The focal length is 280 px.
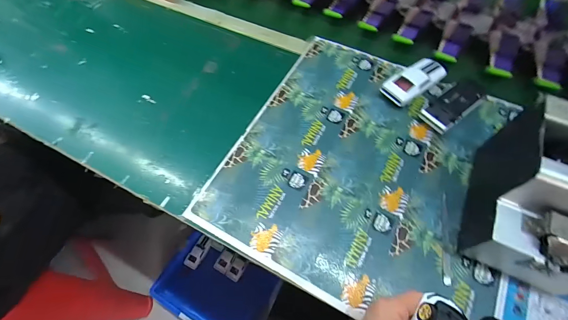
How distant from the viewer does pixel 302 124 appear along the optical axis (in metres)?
0.502

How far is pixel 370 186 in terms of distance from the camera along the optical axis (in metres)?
0.440

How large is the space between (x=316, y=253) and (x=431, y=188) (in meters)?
0.209

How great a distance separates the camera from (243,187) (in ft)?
1.465

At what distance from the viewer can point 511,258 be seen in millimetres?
365

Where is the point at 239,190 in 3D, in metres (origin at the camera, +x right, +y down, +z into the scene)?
(-0.071, 0.048, 0.444)

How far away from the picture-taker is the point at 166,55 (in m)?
0.590

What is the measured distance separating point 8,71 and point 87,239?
2.175 ft

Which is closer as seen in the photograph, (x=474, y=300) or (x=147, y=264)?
(x=474, y=300)

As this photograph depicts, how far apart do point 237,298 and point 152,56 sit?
0.869 meters

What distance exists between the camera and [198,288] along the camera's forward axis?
3.469ft

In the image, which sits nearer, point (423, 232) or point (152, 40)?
point (423, 232)

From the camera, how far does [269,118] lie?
51.0 cm

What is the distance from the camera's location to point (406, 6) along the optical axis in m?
0.644

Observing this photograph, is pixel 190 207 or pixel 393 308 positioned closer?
pixel 393 308

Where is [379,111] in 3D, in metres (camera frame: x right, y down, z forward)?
(0.176, -0.089, 0.515)

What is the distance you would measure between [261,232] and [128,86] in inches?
15.64

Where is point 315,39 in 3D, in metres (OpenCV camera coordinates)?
(0.068, -0.260, 0.608)

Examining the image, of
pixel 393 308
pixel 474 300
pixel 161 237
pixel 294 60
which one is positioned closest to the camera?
pixel 393 308

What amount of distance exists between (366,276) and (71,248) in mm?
1076

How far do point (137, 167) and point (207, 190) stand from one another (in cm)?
12.9

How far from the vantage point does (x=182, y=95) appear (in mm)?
543

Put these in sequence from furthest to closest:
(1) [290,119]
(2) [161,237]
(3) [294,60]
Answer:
(2) [161,237]
(3) [294,60]
(1) [290,119]
